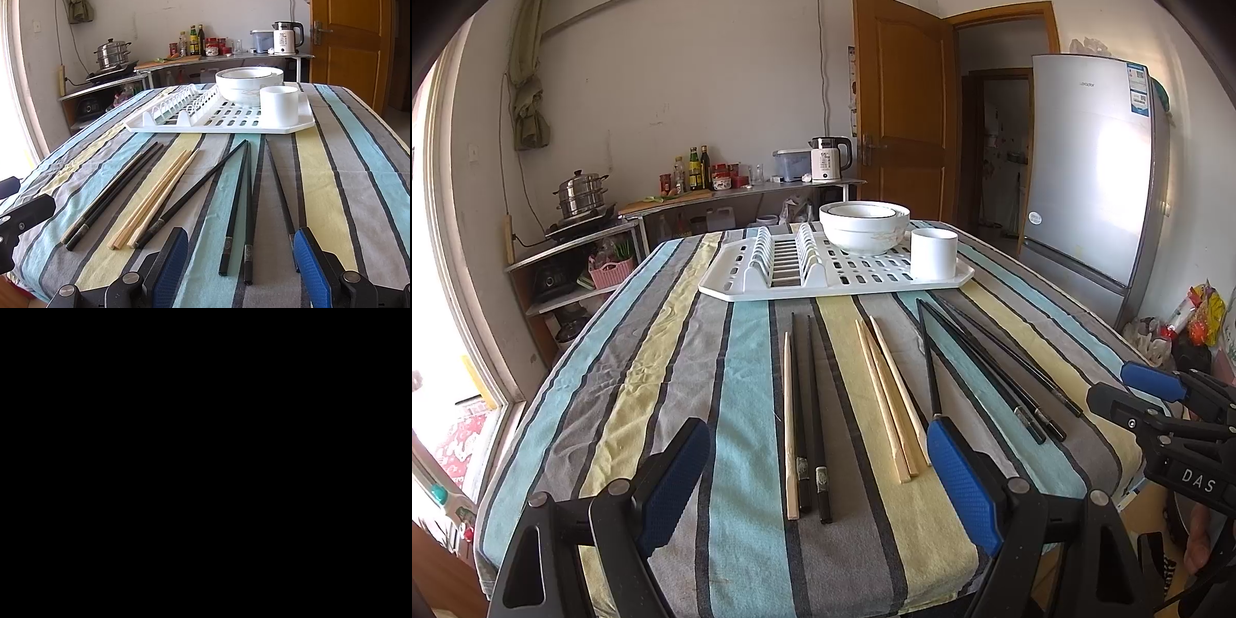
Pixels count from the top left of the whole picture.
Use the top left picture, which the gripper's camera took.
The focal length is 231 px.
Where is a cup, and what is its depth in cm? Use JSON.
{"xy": [279, 105], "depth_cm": 36.4}
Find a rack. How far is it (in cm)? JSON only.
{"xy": [279, 125], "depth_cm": 38.4}
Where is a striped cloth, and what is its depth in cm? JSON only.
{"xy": [372, 193], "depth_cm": 25.0}
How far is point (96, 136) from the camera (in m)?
0.46
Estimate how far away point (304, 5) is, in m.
1.51
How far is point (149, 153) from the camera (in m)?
0.36
